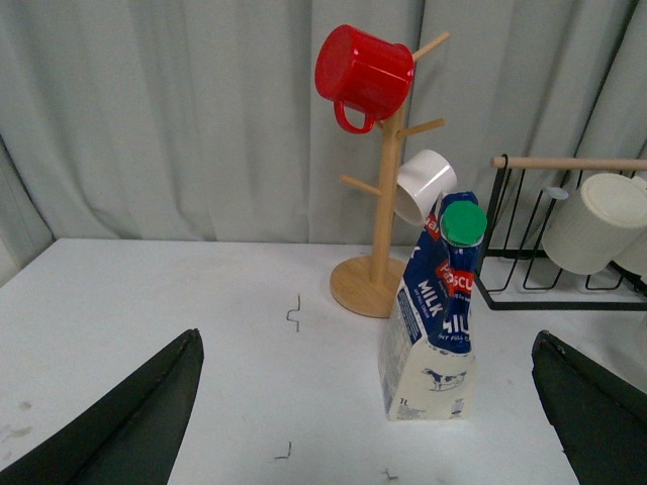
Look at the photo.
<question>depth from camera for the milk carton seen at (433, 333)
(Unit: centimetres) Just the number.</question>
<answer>30.8</answer>
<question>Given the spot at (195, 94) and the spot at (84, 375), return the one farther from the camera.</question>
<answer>spot at (195, 94)</answer>
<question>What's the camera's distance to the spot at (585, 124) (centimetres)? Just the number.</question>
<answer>52.7</answer>
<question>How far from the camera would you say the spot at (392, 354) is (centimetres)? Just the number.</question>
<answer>37.6</answer>
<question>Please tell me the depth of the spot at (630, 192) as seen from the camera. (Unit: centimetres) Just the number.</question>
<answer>43.1</answer>
